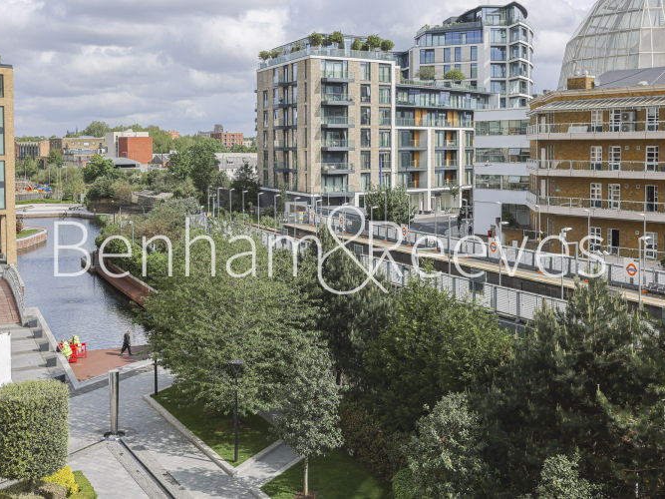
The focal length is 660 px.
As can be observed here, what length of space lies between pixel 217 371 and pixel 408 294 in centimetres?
730

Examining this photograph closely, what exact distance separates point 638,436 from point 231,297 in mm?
14504

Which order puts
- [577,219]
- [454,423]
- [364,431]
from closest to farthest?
[454,423]
[364,431]
[577,219]

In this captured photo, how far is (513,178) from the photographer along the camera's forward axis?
6063cm

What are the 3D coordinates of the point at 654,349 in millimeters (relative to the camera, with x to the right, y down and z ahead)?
(7291, 2268, 14950)

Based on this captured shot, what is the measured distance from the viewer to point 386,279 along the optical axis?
89.2 ft

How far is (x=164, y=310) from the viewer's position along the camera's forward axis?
2658 cm

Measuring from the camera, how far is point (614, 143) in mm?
45011

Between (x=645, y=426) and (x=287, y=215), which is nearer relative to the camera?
(x=645, y=426)

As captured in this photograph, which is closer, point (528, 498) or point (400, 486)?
point (528, 498)

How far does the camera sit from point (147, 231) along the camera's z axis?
2574 inches

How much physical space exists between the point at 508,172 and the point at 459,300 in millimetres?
40207

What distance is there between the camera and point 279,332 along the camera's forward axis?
954 inches

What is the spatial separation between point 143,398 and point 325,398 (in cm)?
1100

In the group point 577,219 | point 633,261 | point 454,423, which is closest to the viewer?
point 454,423

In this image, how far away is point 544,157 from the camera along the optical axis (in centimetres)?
5016

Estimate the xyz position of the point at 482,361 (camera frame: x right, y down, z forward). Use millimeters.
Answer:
(4339, 3254, 19142)

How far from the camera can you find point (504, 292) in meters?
27.7

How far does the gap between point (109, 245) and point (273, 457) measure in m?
48.9

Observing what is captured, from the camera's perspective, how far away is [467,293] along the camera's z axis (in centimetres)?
2242

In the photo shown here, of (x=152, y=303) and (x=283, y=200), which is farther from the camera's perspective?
(x=283, y=200)

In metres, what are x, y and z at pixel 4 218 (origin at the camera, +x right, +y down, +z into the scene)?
(-26.82, -2.57, 53.77)

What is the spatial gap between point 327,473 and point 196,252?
1028 cm
